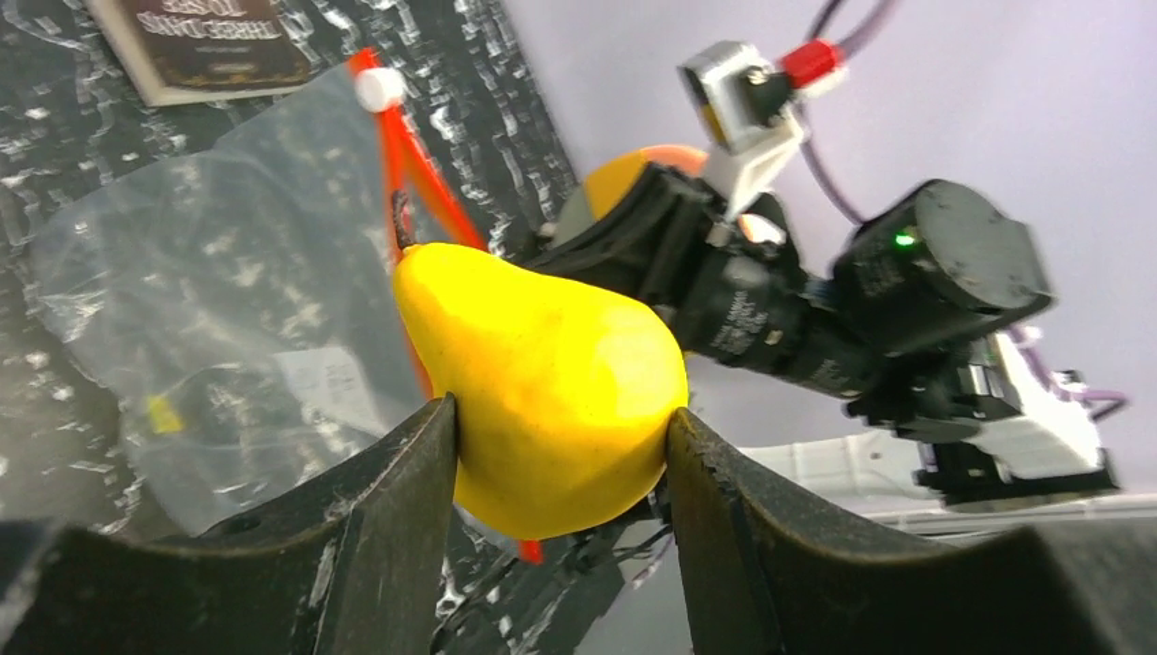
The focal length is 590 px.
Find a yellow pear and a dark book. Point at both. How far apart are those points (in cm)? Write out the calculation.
Yellow pear: at (546, 375), depth ≈ 13.0 cm
Dark book: at (206, 48), depth ≈ 43.8 cm
Offset across the image ≈ 34.8 cm
Depth offset = 43.8 − 13.0 = 30.8 cm
Total distance = √(offset across the image² + depth offset²) = √(34.8² + 30.8²) = 46.5 cm
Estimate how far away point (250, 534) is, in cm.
6.5
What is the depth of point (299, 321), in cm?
45.4
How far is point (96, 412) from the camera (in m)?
0.338
